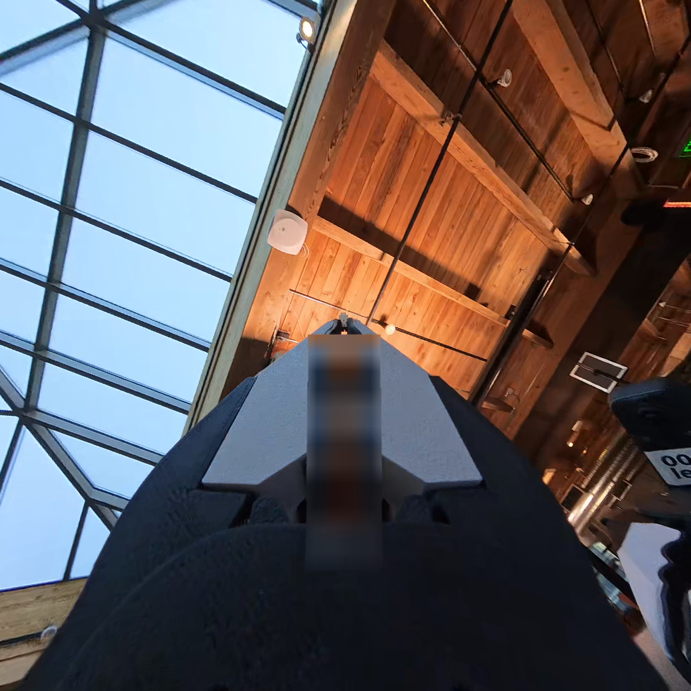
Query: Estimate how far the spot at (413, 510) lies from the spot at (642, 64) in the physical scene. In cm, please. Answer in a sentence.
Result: Between the spot at (642, 64) and the spot at (413, 510), the distance is 619.7 centimeters.
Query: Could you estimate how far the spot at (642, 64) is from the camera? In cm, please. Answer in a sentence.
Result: The spot at (642, 64) lies at roughly 359.7 centimeters from the camera.
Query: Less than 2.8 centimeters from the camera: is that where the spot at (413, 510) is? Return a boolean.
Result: False
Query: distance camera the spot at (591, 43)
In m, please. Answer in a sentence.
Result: From the lens, the spot at (591, 43) is about 3.114 meters away.
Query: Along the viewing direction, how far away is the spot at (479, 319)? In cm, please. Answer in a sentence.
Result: The camera sees the spot at (479, 319) at a depth of 403.5 centimeters.
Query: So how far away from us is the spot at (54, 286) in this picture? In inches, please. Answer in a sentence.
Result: Relative to the camera, the spot at (54, 286) sits at a depth of 119.1 inches.
